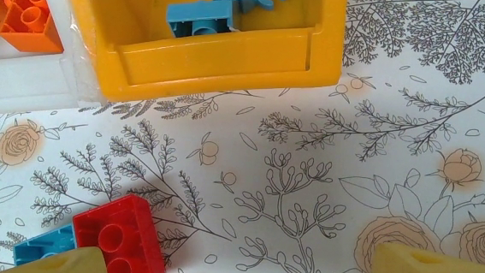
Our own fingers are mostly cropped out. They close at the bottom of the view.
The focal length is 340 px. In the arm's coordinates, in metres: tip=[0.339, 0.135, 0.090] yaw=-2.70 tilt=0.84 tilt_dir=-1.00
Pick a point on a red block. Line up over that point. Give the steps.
Red block: at (119, 228)
Going straight down, the gripper lands at: (260, 265)
Error right in the picture ~ -0.063 m
Error up in the picture ~ 0.018 m
Picture right, in the arm's axes = (cos(yaw), sin(yaw)) = (cos(-2.70), sin(-2.70)) = (-0.904, -0.427)
Picture up, in the arm's axes = (-sin(yaw), cos(yaw)) = (0.427, -0.904)
Move = error right * picture right + error up * picture up = -0.063 * (-0.904, -0.427) + 0.018 * (0.427, -0.904) = (0.065, 0.011) m
New position = tip + move = (0.339, 0.135) + (0.065, 0.011) = (0.404, 0.146) m
Distance to move = sqrt(0.065**2 + 0.011**2) = 0.066 m
Already lined up (within 0.02 m)? 0.066 >= 0.02, so no
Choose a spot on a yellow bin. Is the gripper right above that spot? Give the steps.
Yellow bin: at (288, 46)
Going straight down, the gripper lands at: (260, 265)
Error right in the picture ~ 0.021 m
Error up in the picture ~ 0.094 m
Picture right, in the arm's axes = (cos(yaw), sin(yaw)) = (cos(-2.70), sin(-2.70)) = (-0.904, -0.427)
Picture up, in the arm's axes = (-sin(yaw), cos(yaw)) = (0.427, -0.904)
Move = error right * picture right + error up * picture up = 0.021 * (-0.904, -0.427) + 0.094 * (0.427, -0.904) = (0.021, -0.094) m
New position = tip + move = (0.339, 0.135) + (0.021, -0.094) = (0.360, 0.041) m
Distance to move = sqrt(0.021**2 + (-0.094)**2) = 0.096 m
Lined up (within 0.02 m)? 0.096 >= 0.02, so no
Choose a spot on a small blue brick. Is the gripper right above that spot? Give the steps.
Small blue brick: at (58, 240)
Going straight down, the gripper lands at: (260, 265)
Error right in the picture ~ -0.096 m
Error up in the picture ~ 0.013 m
Picture right, in the arm's axes = (cos(yaw), sin(yaw)) = (cos(-2.70), sin(-2.70)) = (-0.904, -0.427)
Picture up, in the arm's axes = (-sin(yaw), cos(yaw)) = (0.427, -0.904)
Move = error right * picture right + error up * picture up = -0.096 * (-0.904, -0.427) + 0.013 * (0.427, -0.904) = (0.092, 0.029) m
New position = tip + move = (0.339, 0.135) + (0.092, 0.029) = (0.431, 0.164) m
Distance to move = sqrt(0.092**2 + 0.029**2) = 0.096 m
Lined up (within 0.02 m)? 0.096 >= 0.02, so no
